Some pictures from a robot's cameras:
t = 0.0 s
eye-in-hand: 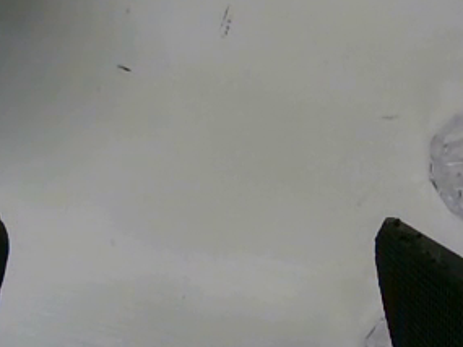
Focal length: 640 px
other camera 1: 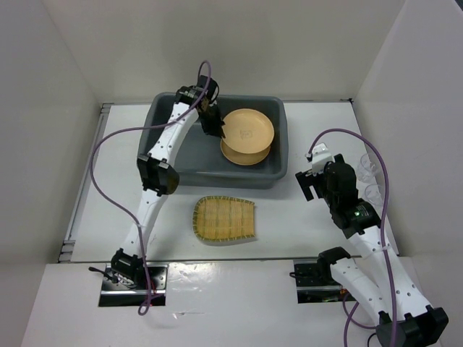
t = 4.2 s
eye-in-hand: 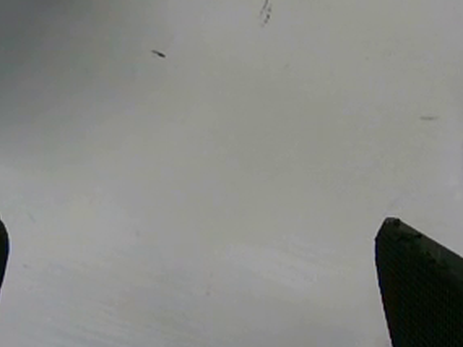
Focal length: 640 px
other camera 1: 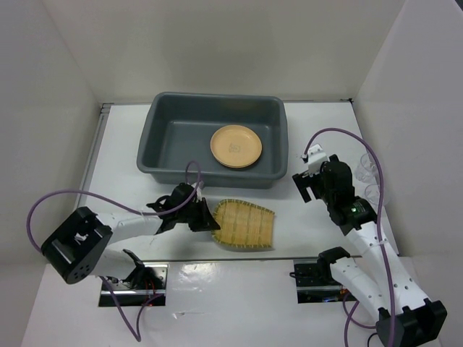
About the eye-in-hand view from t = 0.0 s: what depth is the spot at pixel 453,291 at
4.0 inches
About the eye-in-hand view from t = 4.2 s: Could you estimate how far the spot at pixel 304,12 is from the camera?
13.7 inches
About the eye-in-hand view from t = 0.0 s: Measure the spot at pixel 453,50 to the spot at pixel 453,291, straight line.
13.7 inches
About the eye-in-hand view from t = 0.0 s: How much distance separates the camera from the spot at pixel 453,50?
16.4 inches
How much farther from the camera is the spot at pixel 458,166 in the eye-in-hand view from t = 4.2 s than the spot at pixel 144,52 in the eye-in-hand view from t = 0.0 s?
2.0 inches
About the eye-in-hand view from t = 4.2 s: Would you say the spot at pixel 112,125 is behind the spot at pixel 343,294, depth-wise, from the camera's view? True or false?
false
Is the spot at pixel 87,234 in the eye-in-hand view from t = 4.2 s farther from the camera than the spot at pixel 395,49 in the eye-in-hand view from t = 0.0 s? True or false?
false
